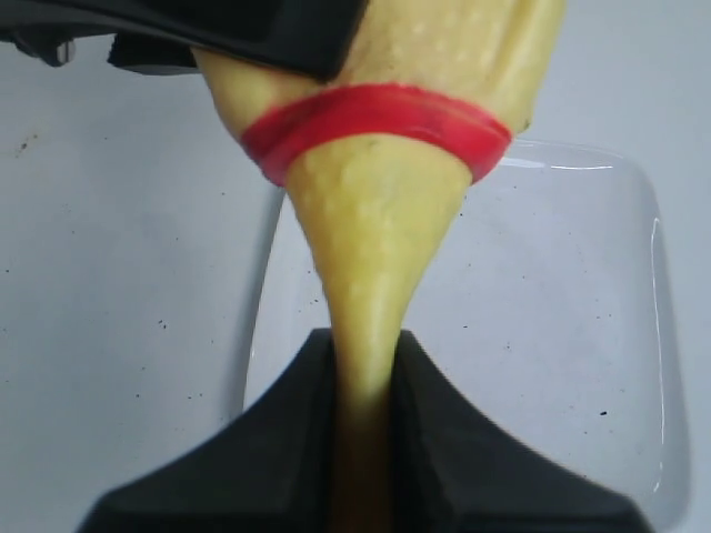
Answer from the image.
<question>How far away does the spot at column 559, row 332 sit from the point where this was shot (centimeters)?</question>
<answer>Maybe 32.6 cm.</answer>
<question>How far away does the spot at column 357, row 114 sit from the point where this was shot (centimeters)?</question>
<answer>Maybe 10.1 cm.</answer>
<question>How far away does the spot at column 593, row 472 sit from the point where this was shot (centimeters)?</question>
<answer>Maybe 29.6 cm.</answer>
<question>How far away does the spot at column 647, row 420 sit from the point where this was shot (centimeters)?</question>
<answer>Maybe 30.7 cm.</answer>
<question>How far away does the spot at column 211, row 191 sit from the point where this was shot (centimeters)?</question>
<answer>Maybe 35.4 cm.</answer>
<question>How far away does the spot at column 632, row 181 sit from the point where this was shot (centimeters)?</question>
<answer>Maybe 37.1 cm.</answer>
